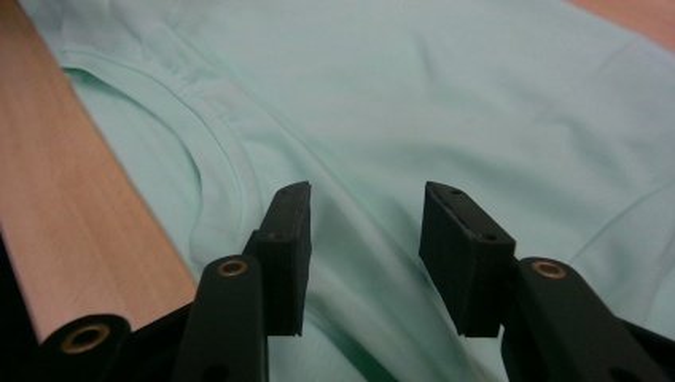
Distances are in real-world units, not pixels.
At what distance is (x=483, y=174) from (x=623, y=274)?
0.051 metres

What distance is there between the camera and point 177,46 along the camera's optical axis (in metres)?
0.172

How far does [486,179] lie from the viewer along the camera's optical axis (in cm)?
12.7

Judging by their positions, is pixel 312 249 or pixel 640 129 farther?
pixel 640 129

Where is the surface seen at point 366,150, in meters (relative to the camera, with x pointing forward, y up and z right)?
(0.135, 0.016, 0.012)

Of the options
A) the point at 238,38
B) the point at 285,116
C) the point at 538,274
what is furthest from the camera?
the point at 238,38

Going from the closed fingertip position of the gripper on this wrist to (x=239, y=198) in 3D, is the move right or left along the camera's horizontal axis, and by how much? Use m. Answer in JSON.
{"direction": "left", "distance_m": 0.040}

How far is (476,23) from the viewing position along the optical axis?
0.173 m

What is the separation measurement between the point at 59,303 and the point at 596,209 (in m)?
0.181

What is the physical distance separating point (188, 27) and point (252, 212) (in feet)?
0.419

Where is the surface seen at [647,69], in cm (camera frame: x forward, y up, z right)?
(14.6, 5.1, 13.1)

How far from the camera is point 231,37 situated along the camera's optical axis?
0.573ft

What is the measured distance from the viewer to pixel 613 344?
48 millimetres

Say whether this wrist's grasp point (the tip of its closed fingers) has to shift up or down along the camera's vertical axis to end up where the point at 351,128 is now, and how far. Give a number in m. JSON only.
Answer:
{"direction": "up", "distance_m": 0.032}

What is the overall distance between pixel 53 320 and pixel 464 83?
175 mm

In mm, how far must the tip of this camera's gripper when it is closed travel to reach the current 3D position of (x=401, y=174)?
21

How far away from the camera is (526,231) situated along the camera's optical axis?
107 millimetres

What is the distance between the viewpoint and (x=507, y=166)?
12.9cm

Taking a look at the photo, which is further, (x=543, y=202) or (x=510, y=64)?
(x=510, y=64)

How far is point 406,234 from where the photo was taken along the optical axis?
0.330ft

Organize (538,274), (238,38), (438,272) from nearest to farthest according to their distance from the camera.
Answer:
(538,274) < (438,272) < (238,38)

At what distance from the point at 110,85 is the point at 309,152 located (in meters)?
0.110

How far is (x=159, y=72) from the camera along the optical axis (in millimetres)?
164

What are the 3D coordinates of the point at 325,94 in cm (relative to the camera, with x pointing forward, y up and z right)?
(15.3, 4.2, -0.5)

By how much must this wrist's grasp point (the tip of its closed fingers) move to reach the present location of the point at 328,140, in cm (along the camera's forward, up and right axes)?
(2.6, 2.6, -1.2)

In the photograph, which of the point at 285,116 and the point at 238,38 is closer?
the point at 285,116

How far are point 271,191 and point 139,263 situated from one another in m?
0.052
